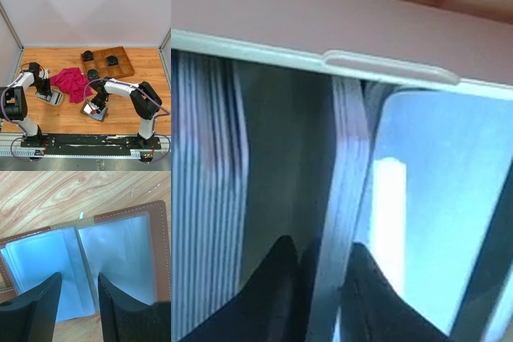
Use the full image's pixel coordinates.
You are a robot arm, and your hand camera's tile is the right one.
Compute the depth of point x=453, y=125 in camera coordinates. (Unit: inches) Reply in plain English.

Point x=453, y=125 sits 5.9 inches from the camera.

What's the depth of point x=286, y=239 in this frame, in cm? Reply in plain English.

Along the camera's viewing axis, point x=286, y=239 is 13.6 centimetres out.

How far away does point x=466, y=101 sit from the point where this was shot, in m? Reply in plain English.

In camera coordinates, point x=466, y=101 has a depth of 0.147 metres.

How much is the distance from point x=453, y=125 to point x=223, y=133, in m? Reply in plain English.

Point x=223, y=133 lies at a distance from point x=453, y=125 of about 0.067 metres.

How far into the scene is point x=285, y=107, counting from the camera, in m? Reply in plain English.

Point x=285, y=107 appears at a camera distance of 0.136 metres.

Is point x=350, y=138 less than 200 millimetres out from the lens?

yes

